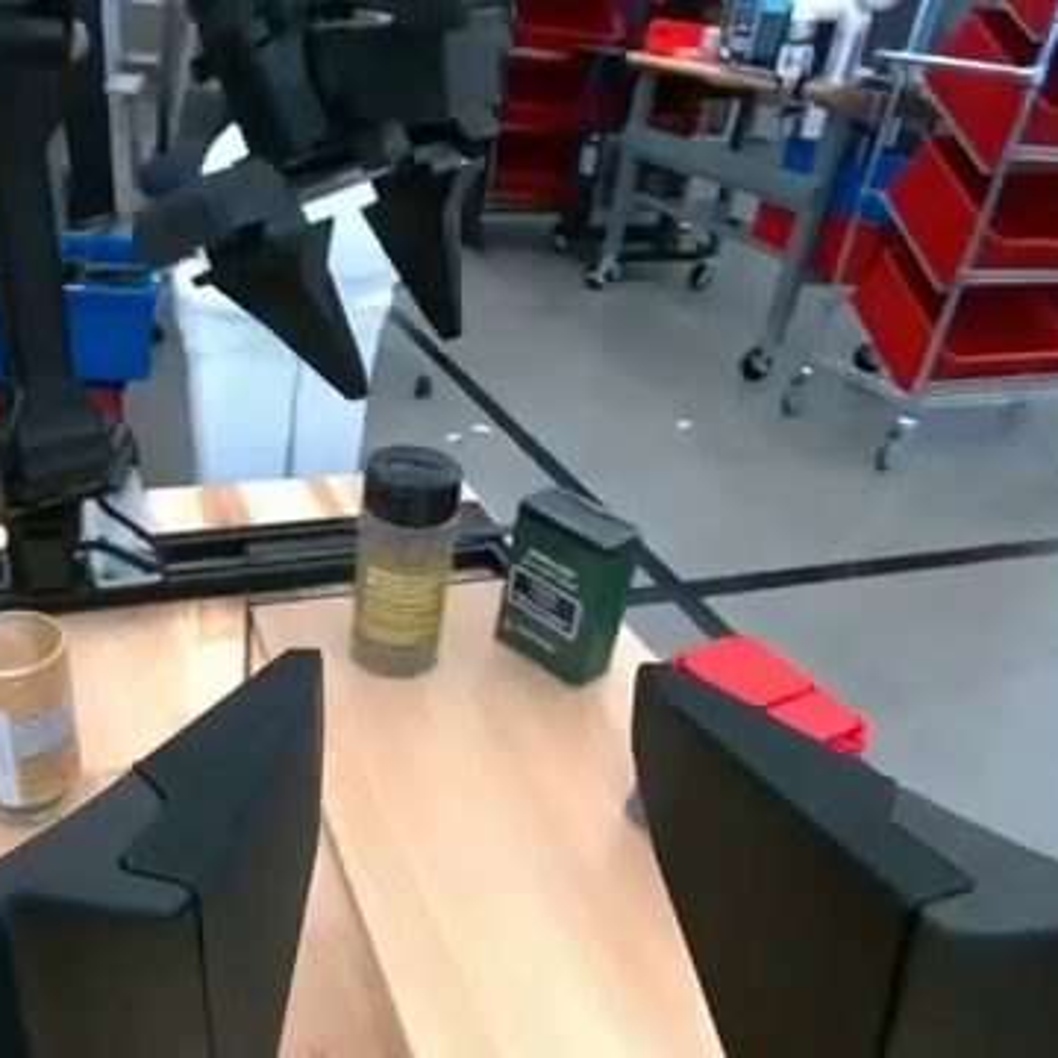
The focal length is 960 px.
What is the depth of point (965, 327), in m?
2.874
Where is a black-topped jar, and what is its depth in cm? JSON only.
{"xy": [412, 474], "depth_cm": 42.3}
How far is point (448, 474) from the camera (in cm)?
42.5
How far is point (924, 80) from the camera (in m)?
2.747
